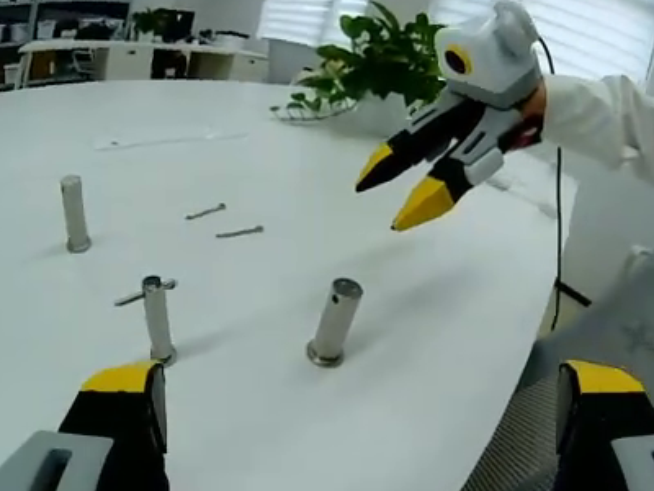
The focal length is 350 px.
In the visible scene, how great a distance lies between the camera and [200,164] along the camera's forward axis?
1.509 feet

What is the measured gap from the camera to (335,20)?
2.88 meters

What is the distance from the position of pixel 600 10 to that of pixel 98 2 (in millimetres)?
5565

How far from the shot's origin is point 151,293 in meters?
0.17

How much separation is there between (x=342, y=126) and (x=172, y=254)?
0.69 meters

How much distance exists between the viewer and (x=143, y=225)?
311mm

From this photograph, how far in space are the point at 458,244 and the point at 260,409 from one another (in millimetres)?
350

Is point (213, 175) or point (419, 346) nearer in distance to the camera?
point (419, 346)

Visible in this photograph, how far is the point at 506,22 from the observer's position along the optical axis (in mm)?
184

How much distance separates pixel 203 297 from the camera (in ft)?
0.85

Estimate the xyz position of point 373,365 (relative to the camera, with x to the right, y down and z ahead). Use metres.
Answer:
(0.033, 0.089, 0.243)

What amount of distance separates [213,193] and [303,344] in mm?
236

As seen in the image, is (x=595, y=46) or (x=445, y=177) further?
(x=595, y=46)

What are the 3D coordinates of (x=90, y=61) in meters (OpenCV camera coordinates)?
(-2.884, -2.076, 2.958)

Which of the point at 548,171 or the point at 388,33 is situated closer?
the point at 388,33

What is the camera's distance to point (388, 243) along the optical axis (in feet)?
1.33

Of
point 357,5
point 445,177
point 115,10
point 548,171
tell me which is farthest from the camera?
point 115,10

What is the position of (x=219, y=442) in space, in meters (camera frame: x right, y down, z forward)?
(-0.062, 0.111, 0.165)

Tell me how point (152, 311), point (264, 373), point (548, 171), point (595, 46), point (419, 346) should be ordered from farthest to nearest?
point (595, 46), point (548, 171), point (419, 346), point (264, 373), point (152, 311)

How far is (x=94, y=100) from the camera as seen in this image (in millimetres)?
627

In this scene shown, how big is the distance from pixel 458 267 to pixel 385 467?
0.902ft

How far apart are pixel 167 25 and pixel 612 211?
4110 millimetres

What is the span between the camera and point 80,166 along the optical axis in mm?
370
